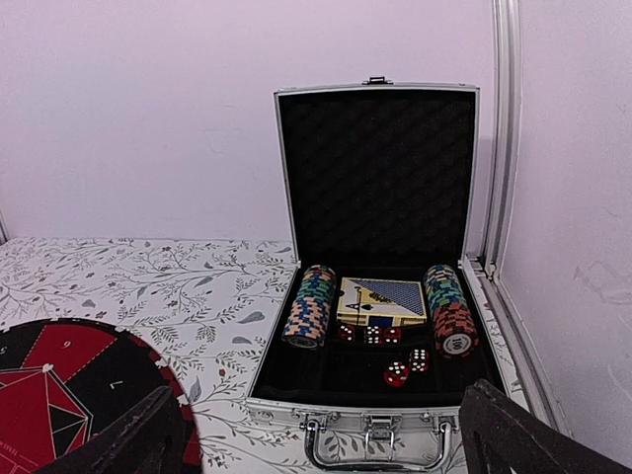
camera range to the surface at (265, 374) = 25.7 cm
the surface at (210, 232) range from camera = 56.7 cm
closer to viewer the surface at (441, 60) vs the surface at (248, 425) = the surface at (248, 425)
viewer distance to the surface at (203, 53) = 43.9 cm
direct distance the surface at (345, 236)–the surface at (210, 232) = 27.8 cm
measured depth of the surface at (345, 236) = 39.4 cm
